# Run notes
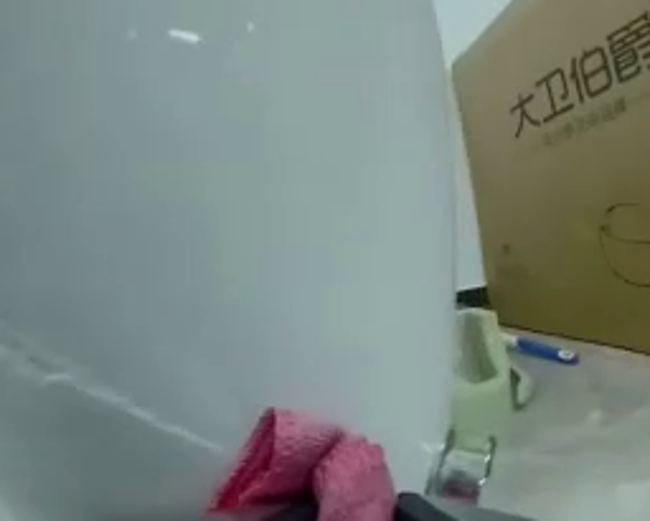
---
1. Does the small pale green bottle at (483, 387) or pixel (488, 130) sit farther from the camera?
Pixel (488, 130).
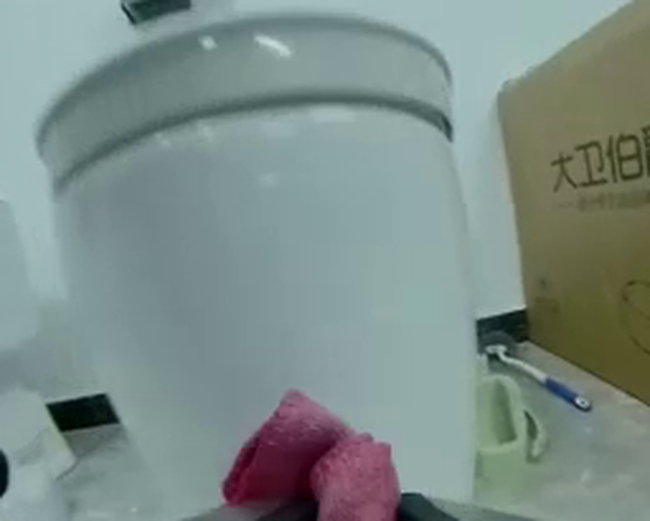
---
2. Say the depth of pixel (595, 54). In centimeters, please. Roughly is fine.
~50 centimeters.
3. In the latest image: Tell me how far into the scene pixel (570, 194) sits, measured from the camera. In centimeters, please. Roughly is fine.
~65 centimeters.
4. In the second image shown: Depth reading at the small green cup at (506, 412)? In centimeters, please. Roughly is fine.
~50 centimeters.
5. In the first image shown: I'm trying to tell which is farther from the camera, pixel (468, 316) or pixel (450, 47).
Pixel (450, 47).
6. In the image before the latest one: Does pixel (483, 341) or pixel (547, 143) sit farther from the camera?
Pixel (547, 143).
